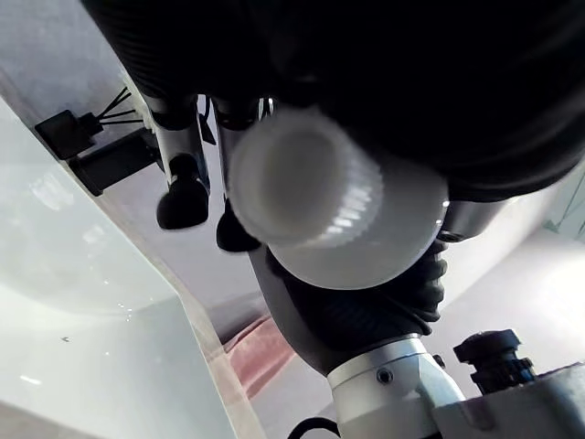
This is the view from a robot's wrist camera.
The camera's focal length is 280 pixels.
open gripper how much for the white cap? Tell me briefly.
4.0 cm or so.
